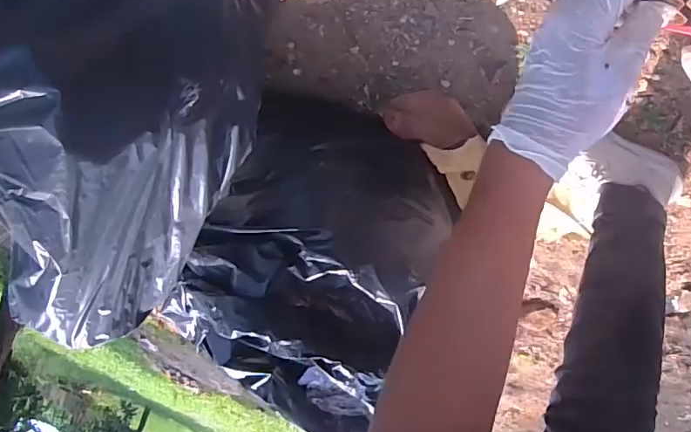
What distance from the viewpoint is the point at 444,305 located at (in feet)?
1.023

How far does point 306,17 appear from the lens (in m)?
0.800

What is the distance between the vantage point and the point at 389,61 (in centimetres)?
81.1

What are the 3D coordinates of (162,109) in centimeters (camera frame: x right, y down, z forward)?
(-16.5, -9.3, 44.6)

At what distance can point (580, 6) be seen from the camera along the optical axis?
279 mm

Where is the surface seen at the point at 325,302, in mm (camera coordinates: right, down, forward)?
(-31, 120, 759)

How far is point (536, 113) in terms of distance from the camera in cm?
30.1

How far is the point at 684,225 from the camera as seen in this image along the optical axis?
2.599 ft

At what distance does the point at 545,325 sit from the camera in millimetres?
1230

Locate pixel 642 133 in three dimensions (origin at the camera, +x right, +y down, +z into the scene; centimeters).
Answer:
(42.2, -13.2, 68.9)

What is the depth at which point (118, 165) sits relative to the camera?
43.4cm

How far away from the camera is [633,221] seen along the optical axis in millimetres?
615
